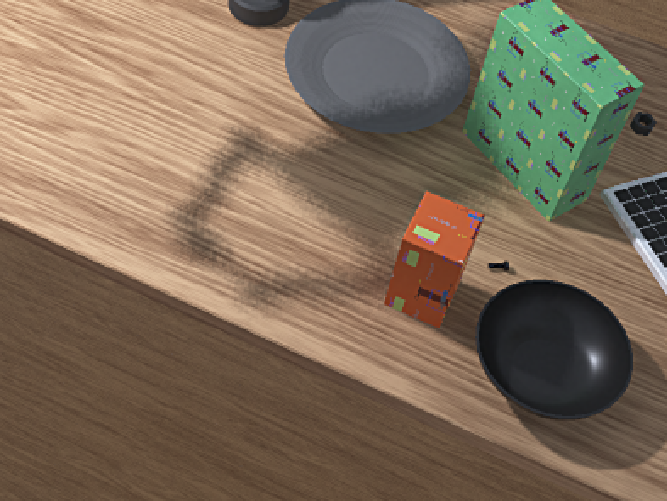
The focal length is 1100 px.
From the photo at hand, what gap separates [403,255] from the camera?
3.682 feet

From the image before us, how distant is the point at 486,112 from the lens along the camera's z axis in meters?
1.30

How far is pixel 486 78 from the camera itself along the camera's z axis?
126.9cm

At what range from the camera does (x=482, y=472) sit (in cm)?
213.1

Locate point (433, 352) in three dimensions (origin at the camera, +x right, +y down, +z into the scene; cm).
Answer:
(10.6, 10.8, 117.9)

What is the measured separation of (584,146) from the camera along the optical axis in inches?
46.61

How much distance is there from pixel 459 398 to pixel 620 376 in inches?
6.52

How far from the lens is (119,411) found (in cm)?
211.2

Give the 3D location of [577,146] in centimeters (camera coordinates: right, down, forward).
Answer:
(26.1, -11.1, 118.9)

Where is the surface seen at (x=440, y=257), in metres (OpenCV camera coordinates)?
(0.106, 0.007, 1.099)

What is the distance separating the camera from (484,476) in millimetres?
2128

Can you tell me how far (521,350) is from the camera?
1.19 meters

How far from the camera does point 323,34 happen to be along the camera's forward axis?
1414 mm
